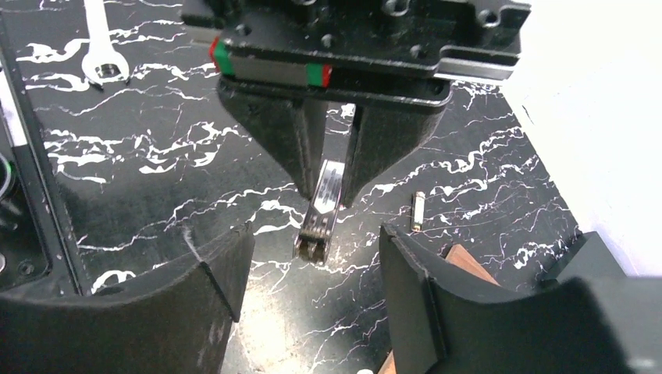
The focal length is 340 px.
From where the picture was taken, the plug at [324, 204] is about 0.144 m away.
By my estimate, the wrench at [101, 54] is 0.368 m from the camera.
Subtracting the depth of the spot at pixel [432, 283] from that of the spot at pixel [638, 74] gives 0.421 m.
Of the spot at pixel [184, 299] and the spot at pixel [208, 142], the one nearer the lens is the spot at pixel [184, 299].
The estimated depth of the spot at pixel [613, 212] from the camera is 0.576 m.
In the depth comparison of the spot at pixel [571, 23] and the spot at pixel [1, 110], the closer one is the spot at pixel [1, 110].
